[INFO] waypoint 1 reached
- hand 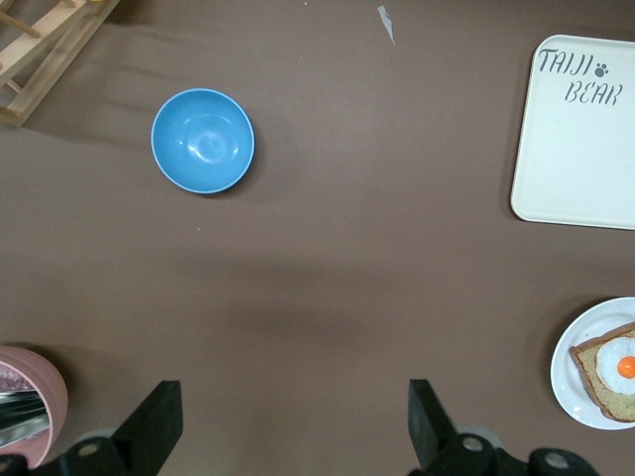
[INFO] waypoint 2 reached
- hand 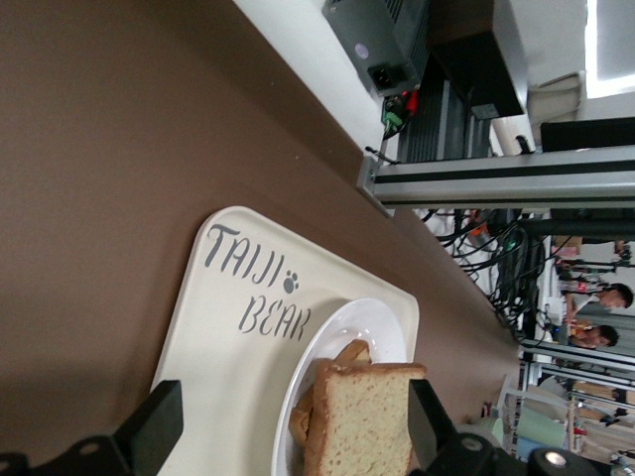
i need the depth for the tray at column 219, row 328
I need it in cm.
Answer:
27.1 cm
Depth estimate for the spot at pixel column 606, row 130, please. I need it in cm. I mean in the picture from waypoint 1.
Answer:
56.5 cm
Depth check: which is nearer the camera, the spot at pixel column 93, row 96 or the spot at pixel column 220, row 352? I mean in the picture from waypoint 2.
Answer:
The spot at pixel column 93, row 96
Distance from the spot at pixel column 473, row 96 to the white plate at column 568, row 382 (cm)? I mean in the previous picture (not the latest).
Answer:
47.1 cm
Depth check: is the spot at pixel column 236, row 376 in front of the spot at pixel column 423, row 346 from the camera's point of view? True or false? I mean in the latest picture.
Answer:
True
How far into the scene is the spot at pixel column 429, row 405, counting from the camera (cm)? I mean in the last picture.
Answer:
12.6 cm
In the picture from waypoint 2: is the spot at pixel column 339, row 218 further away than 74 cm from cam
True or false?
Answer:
False
